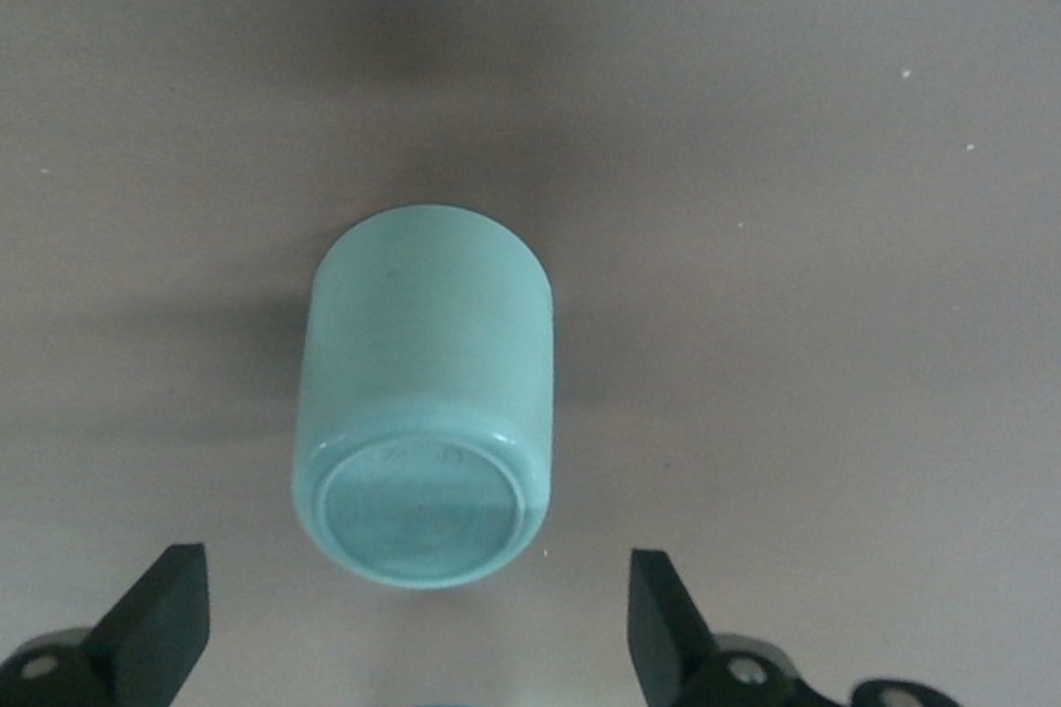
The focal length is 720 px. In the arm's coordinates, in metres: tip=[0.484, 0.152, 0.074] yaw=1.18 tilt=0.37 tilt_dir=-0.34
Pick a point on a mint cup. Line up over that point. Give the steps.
Mint cup: at (426, 415)
Spot straight below the gripper: (425, 565)
Offset right in the image: about 0.001 m
Offset up in the image: about 0.044 m
Image right, in the arm's axes = (cos(yaw), sin(yaw)) = (cos(1.18), sin(1.18)) = (0.381, 0.925)
Image up, in the arm's axes = (-sin(yaw), cos(yaw)) = (-0.925, 0.381)
Move = offset right * image right + offset up * image up = 0.001 * (0.381, 0.925) + 0.044 * (-0.925, 0.381) = (-0.040, 0.018) m
Goal = tip + move = (0.484, 0.152) + (-0.040, 0.018) = (0.444, 0.170) m
Distance to move = sqrt((-0.040)^2 + 0.018^2) = 0.044 m
Lined up before moving (within 0.02 m)? 0.044 >= 0.02, so no
